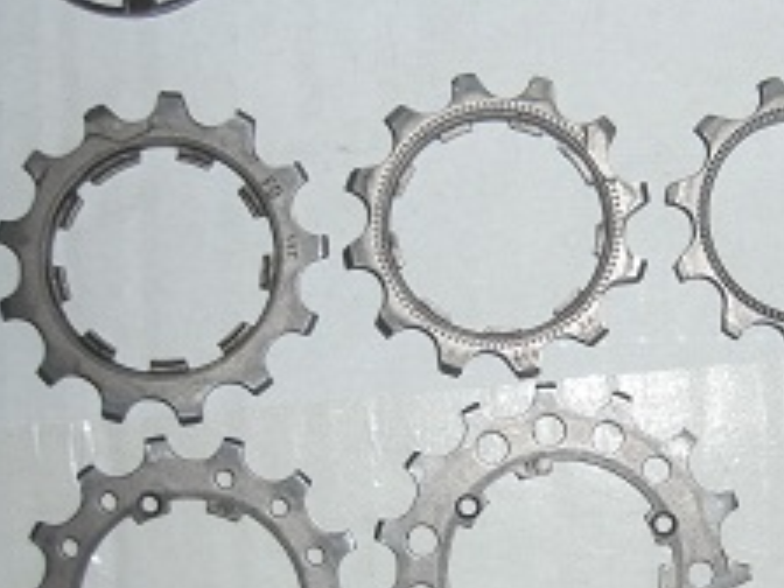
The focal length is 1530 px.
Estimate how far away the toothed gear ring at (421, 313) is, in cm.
25.4
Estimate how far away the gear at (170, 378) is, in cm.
25.2
